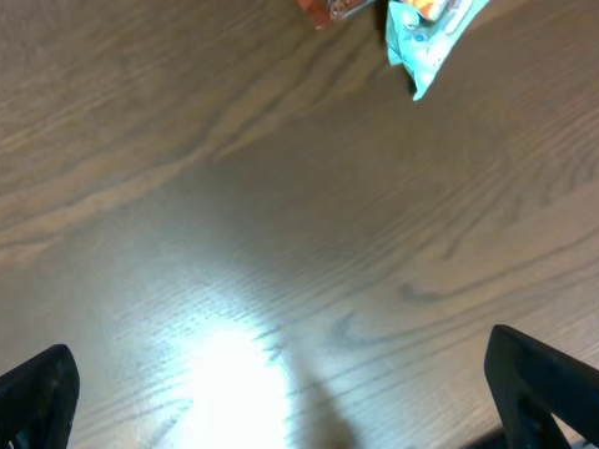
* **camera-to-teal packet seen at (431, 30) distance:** 12.3 inches
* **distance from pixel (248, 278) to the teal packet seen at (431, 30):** 9.7 inches
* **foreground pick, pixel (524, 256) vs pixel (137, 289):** pixel (137, 289)
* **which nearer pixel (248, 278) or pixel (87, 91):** pixel (87, 91)
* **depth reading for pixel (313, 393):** 15.3 inches
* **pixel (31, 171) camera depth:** 12.0 inches
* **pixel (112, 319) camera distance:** 13.3 inches
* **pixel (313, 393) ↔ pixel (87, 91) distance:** 13.1 inches
